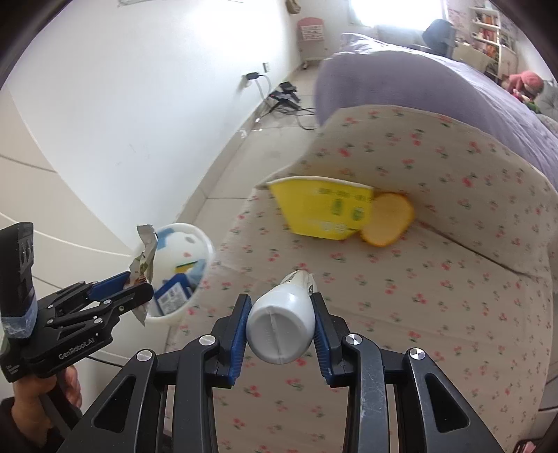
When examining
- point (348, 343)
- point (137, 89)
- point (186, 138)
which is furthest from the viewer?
point (186, 138)

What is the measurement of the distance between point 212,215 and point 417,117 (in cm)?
75.7

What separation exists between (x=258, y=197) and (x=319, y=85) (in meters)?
0.201

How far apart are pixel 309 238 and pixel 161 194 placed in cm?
58.8

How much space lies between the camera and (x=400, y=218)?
0.780 ft

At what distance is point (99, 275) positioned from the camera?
1.129 ft

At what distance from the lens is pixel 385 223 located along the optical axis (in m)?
0.246

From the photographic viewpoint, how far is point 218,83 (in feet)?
2.525

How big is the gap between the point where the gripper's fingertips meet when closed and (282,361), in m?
0.044

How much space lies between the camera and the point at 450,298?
198 mm

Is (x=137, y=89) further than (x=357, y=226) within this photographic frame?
Yes

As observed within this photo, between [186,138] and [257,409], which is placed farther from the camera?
[186,138]

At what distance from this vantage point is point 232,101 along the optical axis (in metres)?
0.913

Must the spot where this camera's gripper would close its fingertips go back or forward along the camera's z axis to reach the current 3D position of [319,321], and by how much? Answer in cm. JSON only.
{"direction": "back", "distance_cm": 3.9}

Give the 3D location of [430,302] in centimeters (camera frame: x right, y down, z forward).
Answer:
(17.7, 6.8, 20.3)

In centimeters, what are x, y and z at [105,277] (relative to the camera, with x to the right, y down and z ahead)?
(-39.2, 7.4, 36.1)

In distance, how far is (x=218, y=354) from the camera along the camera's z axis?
7.2 cm

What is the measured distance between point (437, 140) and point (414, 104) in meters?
0.046

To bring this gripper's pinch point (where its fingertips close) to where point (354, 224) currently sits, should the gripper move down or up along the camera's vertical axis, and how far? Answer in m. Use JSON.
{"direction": "up", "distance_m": 0.060}

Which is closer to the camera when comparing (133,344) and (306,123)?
(133,344)

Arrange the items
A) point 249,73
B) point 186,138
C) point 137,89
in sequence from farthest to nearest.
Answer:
point 249,73 > point 186,138 > point 137,89

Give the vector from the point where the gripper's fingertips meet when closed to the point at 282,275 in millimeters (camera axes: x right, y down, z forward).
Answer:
(1, 1, 132)

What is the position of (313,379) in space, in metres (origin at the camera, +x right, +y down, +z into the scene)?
(0.034, 0.139, 0.190)

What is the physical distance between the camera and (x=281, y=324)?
0.090 m

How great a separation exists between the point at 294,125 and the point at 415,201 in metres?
1.069

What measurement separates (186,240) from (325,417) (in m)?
0.373

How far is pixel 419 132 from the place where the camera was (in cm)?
17.0
